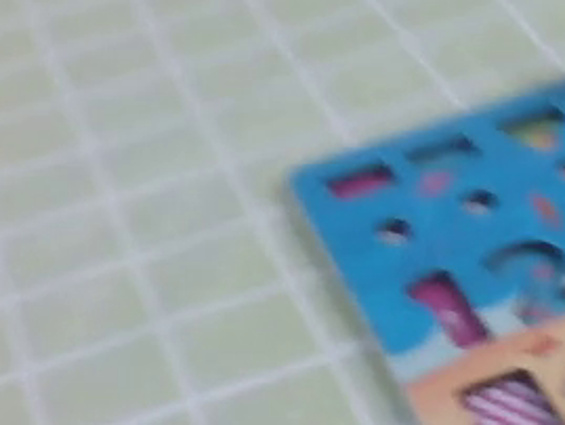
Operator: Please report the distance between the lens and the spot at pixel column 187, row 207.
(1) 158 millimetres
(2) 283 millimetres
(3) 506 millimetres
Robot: (3)
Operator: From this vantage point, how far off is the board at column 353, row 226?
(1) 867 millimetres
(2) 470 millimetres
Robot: (2)
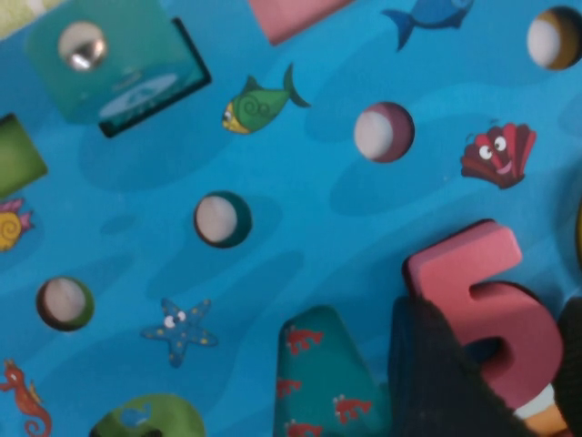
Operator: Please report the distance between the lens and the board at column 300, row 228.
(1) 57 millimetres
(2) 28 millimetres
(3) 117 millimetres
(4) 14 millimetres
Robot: (3)
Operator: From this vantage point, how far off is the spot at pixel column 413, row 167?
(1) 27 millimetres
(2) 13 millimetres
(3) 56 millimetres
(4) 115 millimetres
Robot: (4)
